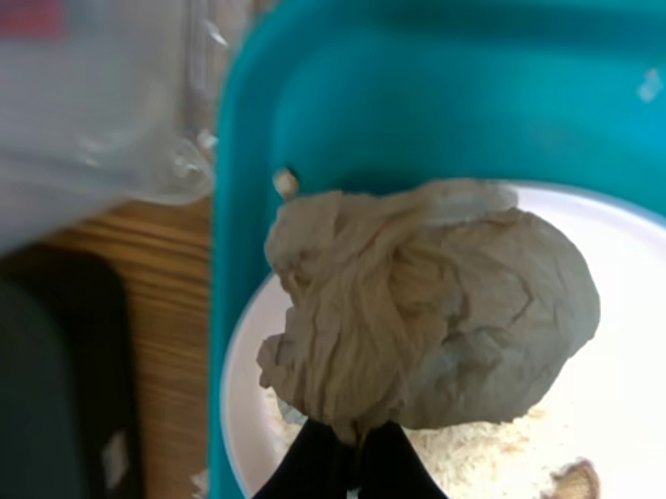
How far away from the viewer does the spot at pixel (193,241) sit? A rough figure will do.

181 mm.

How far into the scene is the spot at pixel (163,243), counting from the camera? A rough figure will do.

185 mm.

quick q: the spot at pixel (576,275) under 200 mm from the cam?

Yes.

